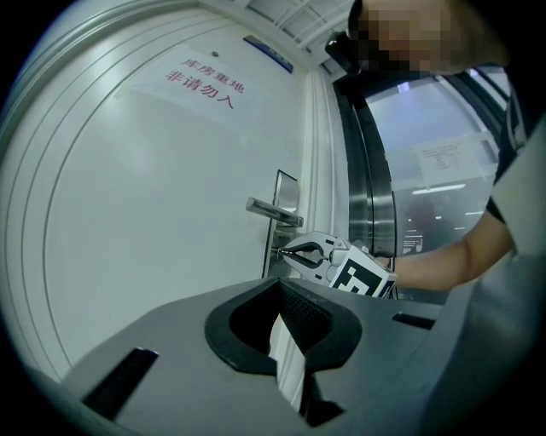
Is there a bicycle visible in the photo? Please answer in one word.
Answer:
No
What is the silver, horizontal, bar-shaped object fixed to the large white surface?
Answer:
It is a door handle.
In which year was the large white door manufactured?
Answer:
The year in which the door was manufactured cannot be determined from the photo.
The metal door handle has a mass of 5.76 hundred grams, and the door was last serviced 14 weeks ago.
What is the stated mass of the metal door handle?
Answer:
The stated mass of the metal door handle is 5.76 hundred grams.
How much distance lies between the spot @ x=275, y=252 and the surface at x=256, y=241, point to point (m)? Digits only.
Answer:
0.053
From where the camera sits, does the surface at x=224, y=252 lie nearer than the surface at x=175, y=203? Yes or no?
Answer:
no
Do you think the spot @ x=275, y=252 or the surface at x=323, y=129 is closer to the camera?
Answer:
spot @ x=275, y=252
